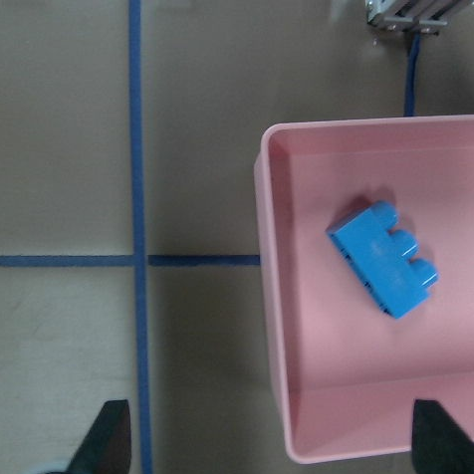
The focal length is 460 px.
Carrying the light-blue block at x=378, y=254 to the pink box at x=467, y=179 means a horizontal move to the right in the frame.
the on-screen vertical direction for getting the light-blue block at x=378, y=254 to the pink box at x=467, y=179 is up
